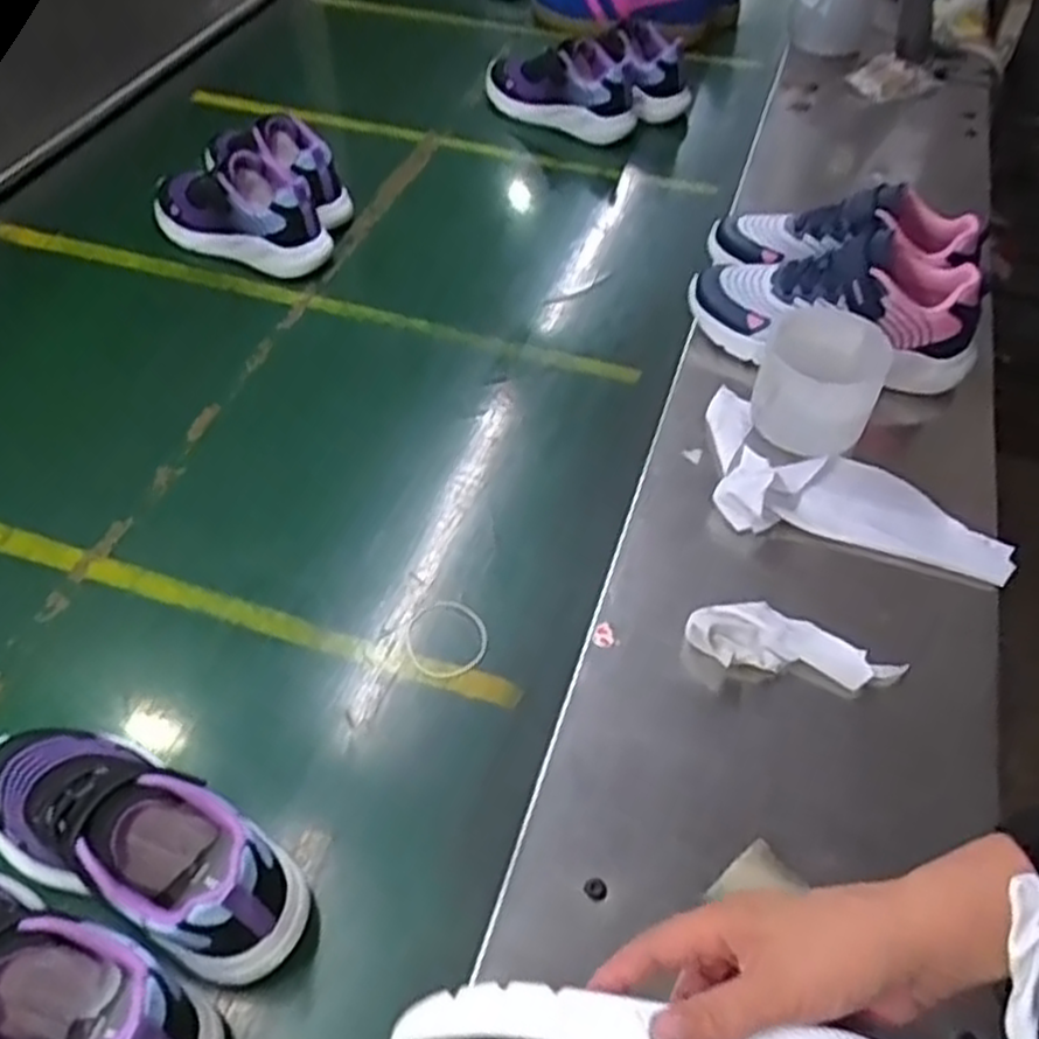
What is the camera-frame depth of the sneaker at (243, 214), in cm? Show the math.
Edge pixels: (155, 193), (333, 247)
Real span across the line of sight ≈ 18.7 cm
Span in the image = √((333 − 155)² + (247 − 193)²) = 186 px
Focal length ≈ 910 px
Depth = focal length × real span ÷ span in the image = 910 × 18.7 ÷ 186 = 91.5 cm
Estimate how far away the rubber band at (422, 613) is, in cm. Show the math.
Edge pixels: (404, 639), (489, 639)
Real span across the line of sight ≈ 6.1 cm
Span in the image = 489 − 404 = 85 px
Depth = focal length × real span ÷ span in the image = 910 × 6.1 ÷ 85 = 65.3 cm
